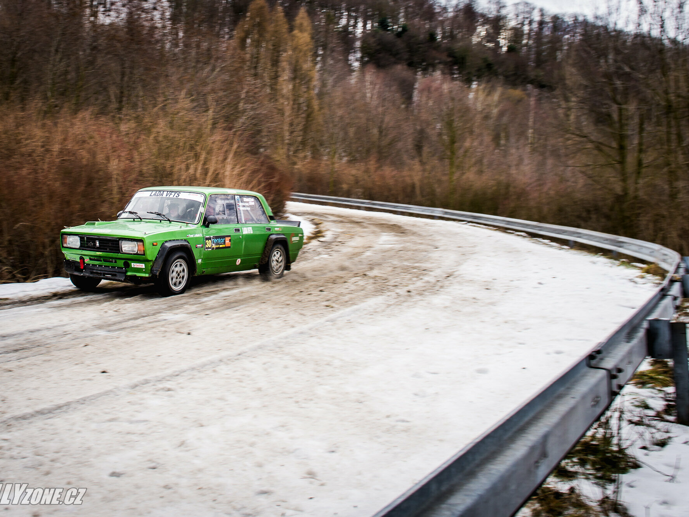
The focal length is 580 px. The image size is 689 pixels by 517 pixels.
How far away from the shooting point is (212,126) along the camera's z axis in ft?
65.1

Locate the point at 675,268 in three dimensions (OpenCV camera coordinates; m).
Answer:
(5.05, 0.15, 8.87)

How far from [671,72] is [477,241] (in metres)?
8.04

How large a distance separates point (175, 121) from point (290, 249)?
657cm

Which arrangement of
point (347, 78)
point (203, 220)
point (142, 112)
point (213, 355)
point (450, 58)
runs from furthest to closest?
1. point (450, 58)
2. point (347, 78)
3. point (142, 112)
4. point (203, 220)
5. point (213, 355)

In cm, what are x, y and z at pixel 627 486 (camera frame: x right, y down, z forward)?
(178, 143, 365)

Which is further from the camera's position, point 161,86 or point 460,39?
point 460,39

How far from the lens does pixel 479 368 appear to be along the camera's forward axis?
5.68 meters

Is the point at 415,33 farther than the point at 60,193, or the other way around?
the point at 415,33

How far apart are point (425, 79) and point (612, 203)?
3252 cm

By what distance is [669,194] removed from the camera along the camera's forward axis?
1851 centimetres

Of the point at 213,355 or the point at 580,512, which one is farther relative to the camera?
the point at 213,355

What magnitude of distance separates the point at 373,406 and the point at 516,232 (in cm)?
1741

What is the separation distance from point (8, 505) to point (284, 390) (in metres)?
2.28

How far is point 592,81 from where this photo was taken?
21.6 m

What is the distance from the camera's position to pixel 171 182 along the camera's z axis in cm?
1510

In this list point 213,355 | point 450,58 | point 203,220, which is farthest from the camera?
point 450,58

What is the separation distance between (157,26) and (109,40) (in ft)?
7.20

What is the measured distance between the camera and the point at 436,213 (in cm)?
2643

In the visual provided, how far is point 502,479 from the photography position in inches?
81.9

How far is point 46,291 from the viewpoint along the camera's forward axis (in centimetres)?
891

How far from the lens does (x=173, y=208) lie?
963 centimetres

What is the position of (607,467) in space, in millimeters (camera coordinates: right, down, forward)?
(1772, 1409, 3917)
